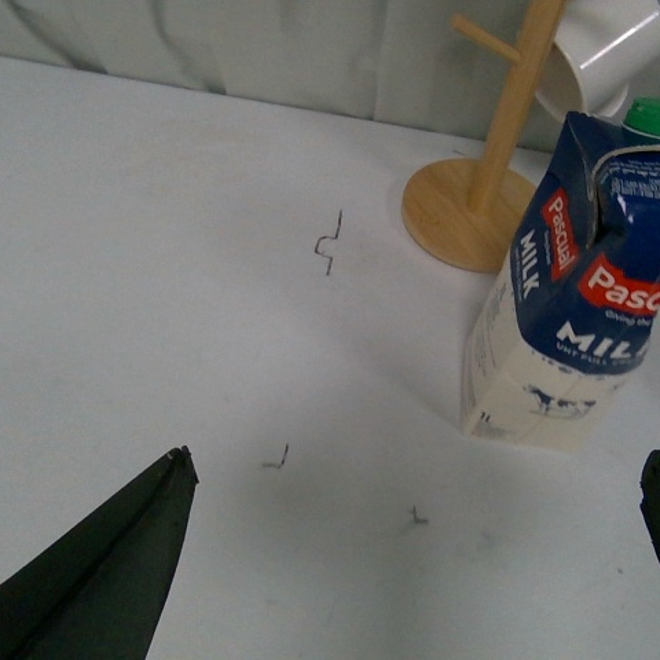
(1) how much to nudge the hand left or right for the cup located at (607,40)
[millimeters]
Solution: 145 millimeters right.
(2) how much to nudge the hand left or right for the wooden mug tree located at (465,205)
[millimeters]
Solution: 79 millimeters right.
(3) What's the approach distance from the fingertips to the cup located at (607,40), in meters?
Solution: 0.303 meters or so.
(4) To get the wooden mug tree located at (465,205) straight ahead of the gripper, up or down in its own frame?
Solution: The gripper should go down.
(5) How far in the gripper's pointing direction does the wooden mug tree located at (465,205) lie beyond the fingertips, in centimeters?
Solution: Looks like 36.4 centimeters.
